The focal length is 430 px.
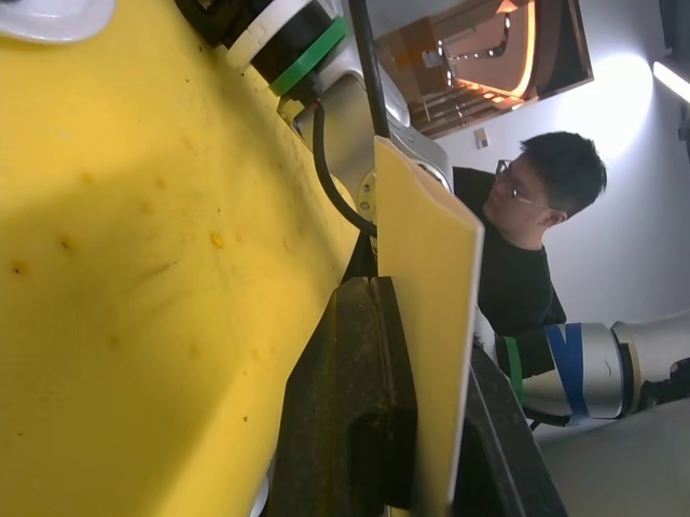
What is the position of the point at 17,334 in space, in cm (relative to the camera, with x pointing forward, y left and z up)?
(9.3, 7.3, -1.7)

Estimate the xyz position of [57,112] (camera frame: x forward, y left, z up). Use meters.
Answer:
(0.119, 0.083, 0.042)

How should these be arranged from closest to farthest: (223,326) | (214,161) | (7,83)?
(7,83), (223,326), (214,161)

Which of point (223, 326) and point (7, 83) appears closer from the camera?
point (7, 83)

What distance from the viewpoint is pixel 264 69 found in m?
0.230

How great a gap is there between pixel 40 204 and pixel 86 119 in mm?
37

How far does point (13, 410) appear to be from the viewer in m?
0.088

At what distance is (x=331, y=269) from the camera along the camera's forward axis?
1.033 feet

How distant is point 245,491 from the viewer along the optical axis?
5.95 inches

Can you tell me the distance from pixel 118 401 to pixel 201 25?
18.8cm

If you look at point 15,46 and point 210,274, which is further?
point 210,274

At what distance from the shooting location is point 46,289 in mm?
102

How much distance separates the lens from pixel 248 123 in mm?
246

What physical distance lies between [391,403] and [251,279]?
15.0 centimetres

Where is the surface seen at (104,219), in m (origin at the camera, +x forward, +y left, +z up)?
(0.125, 0.072, 0.012)

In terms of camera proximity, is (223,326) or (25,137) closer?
(25,137)

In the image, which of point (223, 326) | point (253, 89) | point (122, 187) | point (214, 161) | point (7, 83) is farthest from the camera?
point (253, 89)

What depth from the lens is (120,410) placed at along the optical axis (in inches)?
4.41

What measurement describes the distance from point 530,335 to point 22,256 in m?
0.322

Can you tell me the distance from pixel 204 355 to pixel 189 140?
0.093m

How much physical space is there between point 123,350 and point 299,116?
17.6cm

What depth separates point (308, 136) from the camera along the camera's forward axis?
9.93 inches

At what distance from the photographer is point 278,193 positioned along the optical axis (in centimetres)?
26.0
